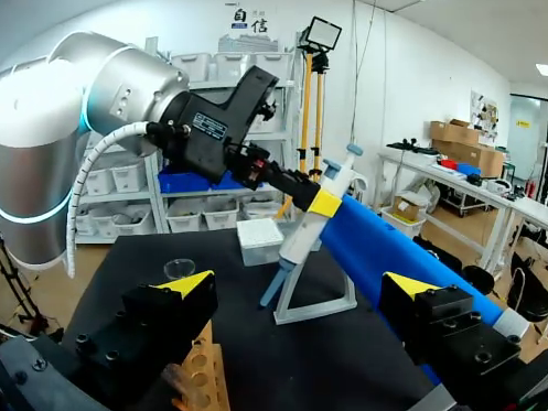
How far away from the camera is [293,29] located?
1880 millimetres

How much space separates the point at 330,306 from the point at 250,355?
17.9 cm

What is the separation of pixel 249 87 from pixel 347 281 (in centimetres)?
35.4

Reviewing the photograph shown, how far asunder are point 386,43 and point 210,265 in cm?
298.6

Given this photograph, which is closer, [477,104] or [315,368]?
[315,368]

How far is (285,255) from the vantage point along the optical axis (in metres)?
0.257

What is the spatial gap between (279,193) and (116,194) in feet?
5.315

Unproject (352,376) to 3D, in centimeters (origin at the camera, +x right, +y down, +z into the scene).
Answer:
(11.2, 27.1, 27.7)

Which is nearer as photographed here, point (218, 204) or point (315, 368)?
point (315, 368)

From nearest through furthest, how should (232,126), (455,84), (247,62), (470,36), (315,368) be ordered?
(232,126) < (315,368) < (247,62) < (470,36) < (455,84)

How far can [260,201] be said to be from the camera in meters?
2.323

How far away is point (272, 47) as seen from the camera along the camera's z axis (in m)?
1.914

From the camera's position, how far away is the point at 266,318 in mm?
412

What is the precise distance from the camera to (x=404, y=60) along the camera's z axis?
85.72 inches

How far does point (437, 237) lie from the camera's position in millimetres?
1970

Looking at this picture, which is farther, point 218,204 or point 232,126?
point 218,204

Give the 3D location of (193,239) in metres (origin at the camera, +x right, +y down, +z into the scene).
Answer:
(-0.251, 0.106, 0.688)

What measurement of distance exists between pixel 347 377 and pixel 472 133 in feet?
12.366

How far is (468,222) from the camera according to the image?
2.169 m

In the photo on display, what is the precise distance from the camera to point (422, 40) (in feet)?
6.834

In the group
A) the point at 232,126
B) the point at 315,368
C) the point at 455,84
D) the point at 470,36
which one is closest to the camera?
the point at 232,126

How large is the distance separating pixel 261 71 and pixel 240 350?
403 mm

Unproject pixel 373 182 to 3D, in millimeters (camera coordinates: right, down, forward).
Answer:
(1245, -287, 2735)
